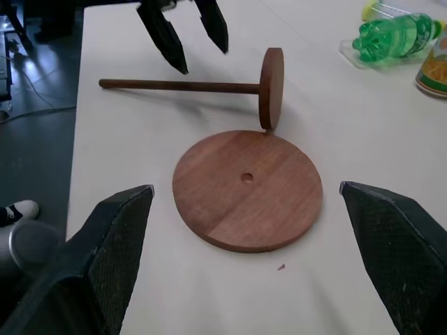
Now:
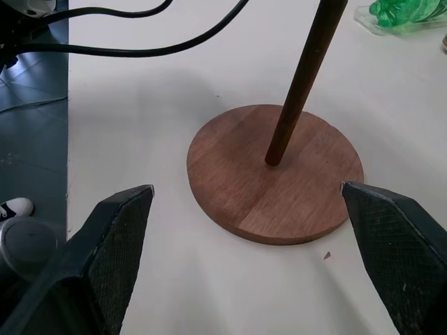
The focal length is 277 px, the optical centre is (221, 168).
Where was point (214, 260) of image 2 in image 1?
[187, 262]
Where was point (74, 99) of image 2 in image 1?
[82, 117]
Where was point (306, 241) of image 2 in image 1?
[265, 250]
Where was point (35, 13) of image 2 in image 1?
moved
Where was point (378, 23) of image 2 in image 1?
[360, 57]
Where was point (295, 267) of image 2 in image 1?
[253, 272]
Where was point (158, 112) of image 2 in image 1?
[153, 132]
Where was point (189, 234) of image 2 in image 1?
[168, 240]
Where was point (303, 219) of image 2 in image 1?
[264, 232]
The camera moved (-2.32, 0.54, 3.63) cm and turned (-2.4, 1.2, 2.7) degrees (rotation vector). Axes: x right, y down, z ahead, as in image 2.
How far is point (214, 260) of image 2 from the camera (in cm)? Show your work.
Match in image 1: (187, 262)
Lens distortion: small
Corrected for the turn = (187, 262) rotated by (2.4, -1.2, -2.7) degrees = (186, 251)
Disparity in x = 186 - 214 = -28 px
Pixels from centre = 186 - 221 = -35 px
Depth = (focal length * move right - pixels from centre * move ahead) / disparity = (277 * (-2.32) - (-35) * 3.63) / (-28) = (-642.64 - (-127.05)) / (-28) = -515.59 / (-28) = 18.4 cm
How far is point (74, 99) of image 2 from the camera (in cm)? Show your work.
Match in image 1: (82, 117)
Lens distortion: small
Corrected for the turn = (82, 117) rotated by (2.4, -1.2, -2.7) degrees = (71, 111)
Disparity in y = 111 - 99 = 12 px
Pixels from centre = 111 - 168 = -57 px
Depth = (focal length * move down - pixels from centre * move ahead) / disparity = (277 * 0.54 - (-57) * 3.63) / 12 = (149.58 - (-206.91)) / 12 = 356.49 / 12 = 29.7 cm
